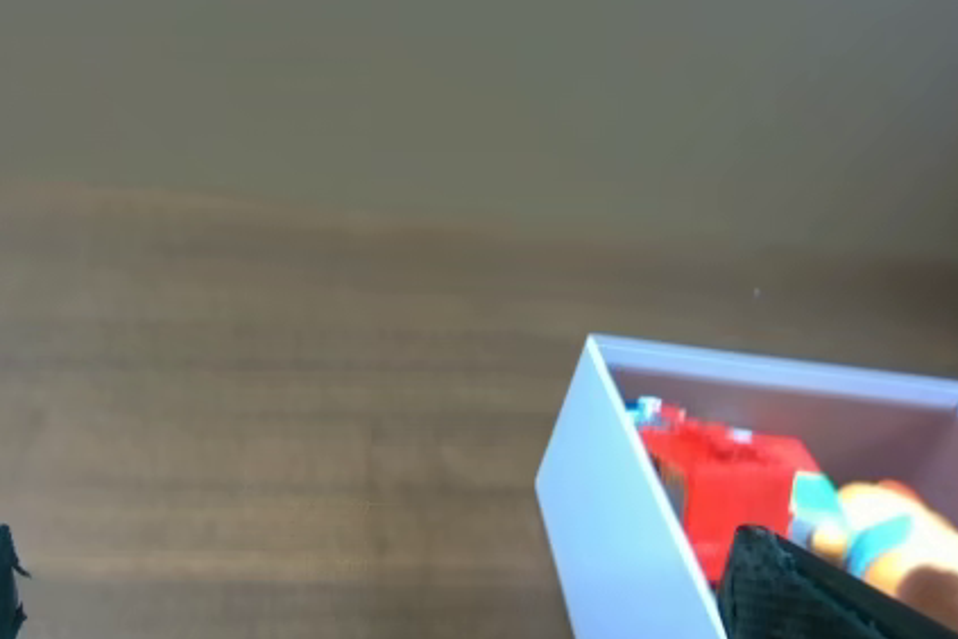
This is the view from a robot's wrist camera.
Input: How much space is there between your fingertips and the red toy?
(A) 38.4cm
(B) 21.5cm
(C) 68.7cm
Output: B
